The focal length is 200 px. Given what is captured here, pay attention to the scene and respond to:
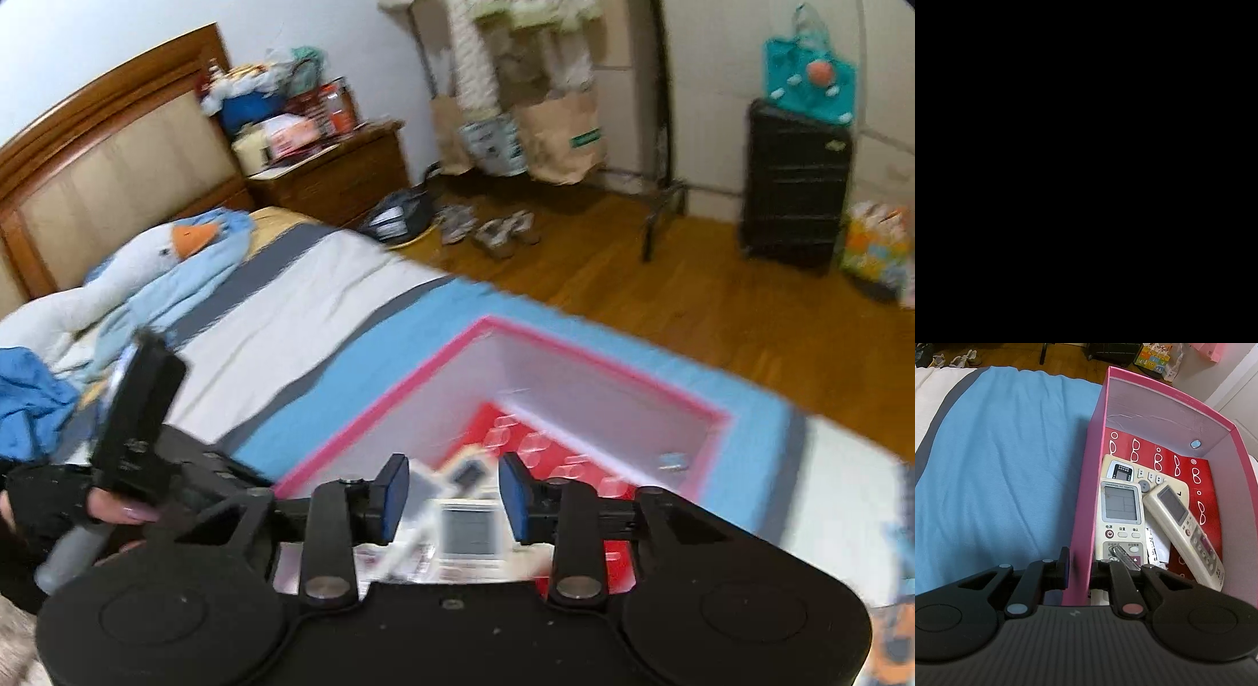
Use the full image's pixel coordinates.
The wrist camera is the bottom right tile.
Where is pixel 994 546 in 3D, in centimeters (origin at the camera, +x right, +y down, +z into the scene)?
(-9.2, 3.3, 18.3)

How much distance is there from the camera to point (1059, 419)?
259 mm

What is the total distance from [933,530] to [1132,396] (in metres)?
0.28

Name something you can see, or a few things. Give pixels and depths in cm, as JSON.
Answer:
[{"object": "white charger", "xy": [1158, 549], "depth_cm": 19.8}, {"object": "slim cream remote", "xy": [1185, 527], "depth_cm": 19.5}, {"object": "pink box", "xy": [1163, 406], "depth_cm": 21.3}, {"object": "blue bed cover", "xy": [992, 475], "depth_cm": 20.5}, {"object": "TCL remote", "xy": [1124, 470], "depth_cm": 22.5}, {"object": "universal remote", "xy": [1121, 512], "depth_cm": 18.4}]

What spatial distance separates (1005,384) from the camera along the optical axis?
258mm

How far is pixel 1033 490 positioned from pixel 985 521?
6.4 cm

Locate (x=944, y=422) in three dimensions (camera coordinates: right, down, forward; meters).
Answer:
(-0.201, -0.131, 0.204)

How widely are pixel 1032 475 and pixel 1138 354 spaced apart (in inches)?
61.34

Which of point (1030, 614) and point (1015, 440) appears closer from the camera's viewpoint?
point (1030, 614)

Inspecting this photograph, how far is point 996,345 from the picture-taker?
888 mm

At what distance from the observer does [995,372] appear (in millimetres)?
264

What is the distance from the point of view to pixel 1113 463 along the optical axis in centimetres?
22.6

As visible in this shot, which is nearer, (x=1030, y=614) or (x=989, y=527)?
(x=1030, y=614)

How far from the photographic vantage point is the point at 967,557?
0.561ft

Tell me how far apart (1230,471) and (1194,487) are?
0.07m

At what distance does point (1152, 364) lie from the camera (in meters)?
1.19

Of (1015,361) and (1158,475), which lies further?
(1015,361)

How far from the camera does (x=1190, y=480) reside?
0.26 m
